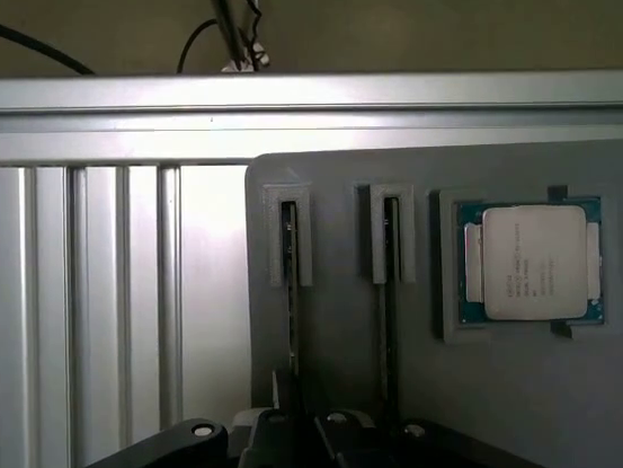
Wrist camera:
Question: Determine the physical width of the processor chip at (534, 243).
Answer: 3.8 cm

